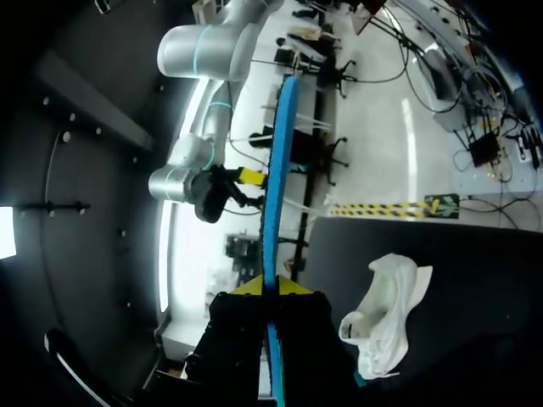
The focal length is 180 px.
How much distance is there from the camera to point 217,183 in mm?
340

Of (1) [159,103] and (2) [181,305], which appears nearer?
(1) [159,103]

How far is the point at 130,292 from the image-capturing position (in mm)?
2378

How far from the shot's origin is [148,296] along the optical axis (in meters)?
2.539

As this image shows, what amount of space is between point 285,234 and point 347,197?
4.956ft

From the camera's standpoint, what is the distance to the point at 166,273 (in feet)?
9.103

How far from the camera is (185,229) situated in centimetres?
299.6

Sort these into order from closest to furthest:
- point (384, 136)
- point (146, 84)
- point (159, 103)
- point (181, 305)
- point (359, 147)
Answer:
point (384, 136) → point (359, 147) → point (146, 84) → point (159, 103) → point (181, 305)

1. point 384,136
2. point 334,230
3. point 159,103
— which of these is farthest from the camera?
point 159,103

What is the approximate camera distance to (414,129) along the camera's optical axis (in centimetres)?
95.7

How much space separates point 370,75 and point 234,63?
7.404 feet

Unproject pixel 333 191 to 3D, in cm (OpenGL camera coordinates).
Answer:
(84.0, 23.4, -236.8)

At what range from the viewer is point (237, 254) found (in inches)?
107.24

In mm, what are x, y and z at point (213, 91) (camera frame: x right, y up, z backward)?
(-1235, 2464, -3043)

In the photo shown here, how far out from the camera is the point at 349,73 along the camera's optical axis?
198.5cm

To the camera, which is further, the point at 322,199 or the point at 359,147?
the point at 322,199

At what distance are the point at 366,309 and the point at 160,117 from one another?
3777mm

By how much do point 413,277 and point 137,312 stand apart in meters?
4.245

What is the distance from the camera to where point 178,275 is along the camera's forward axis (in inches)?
118.19

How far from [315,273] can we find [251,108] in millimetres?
3276

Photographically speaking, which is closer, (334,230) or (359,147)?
(334,230)

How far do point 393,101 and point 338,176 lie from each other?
50.14 inches

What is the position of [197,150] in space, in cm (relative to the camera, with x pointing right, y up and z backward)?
(-21.0, 16.2, -45.4)
